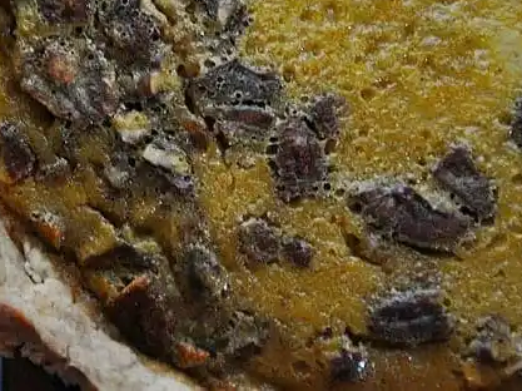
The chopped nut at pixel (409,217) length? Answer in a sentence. It comes to about 0.025 m.
